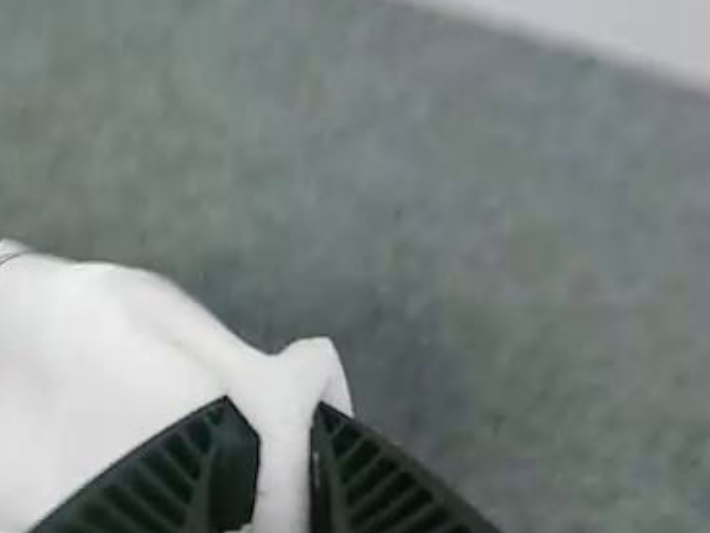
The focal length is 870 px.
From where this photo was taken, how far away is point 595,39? 52 cm
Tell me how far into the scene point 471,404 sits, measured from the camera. 42 cm
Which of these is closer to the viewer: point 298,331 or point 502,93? Point 298,331
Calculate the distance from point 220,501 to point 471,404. 31 cm
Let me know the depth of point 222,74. 45 cm
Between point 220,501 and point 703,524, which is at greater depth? Point 703,524
